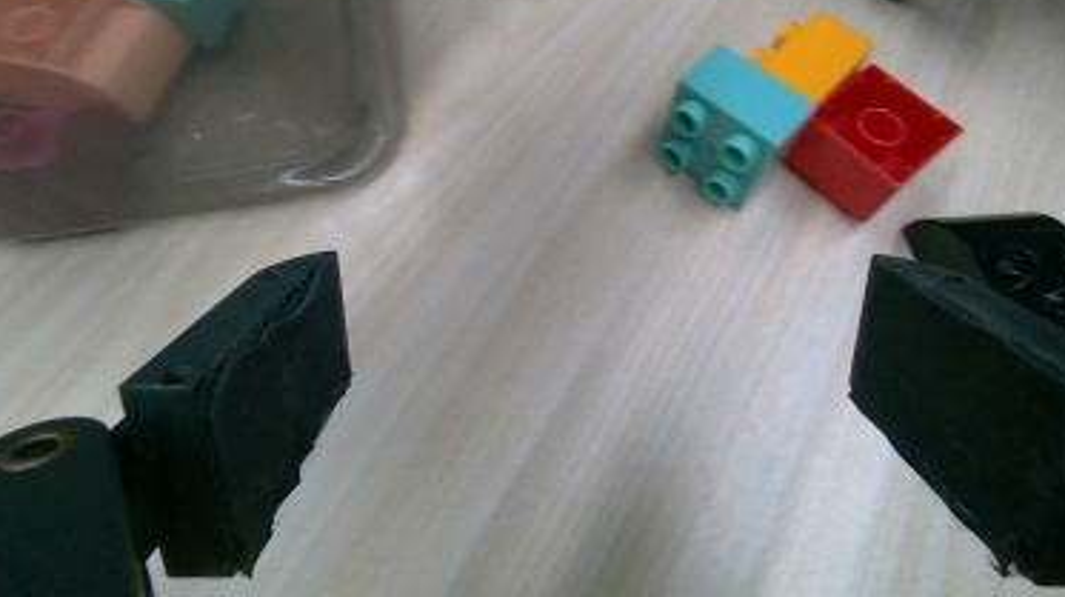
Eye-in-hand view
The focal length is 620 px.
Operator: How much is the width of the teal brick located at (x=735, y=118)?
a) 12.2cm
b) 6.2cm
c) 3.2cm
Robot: c)
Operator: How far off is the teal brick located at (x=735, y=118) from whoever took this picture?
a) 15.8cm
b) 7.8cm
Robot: a)
